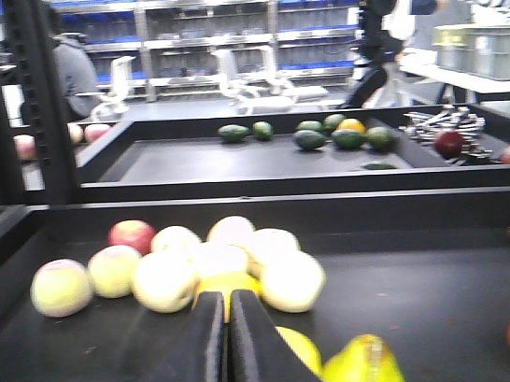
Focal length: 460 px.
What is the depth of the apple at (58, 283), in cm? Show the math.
Physical size: about 8.0 cm
Opposite edges: (51, 261), (69, 315)
Apparent size = sqrt((69 - 51)^2 + (315 - 261)^2) = 57 px
Depth = focal length * physical size / apparent size = 460 * 8.0 / 57 = 64.6 cm
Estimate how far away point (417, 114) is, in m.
1.548
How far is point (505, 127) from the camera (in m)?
1.314
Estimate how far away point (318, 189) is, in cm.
92.4
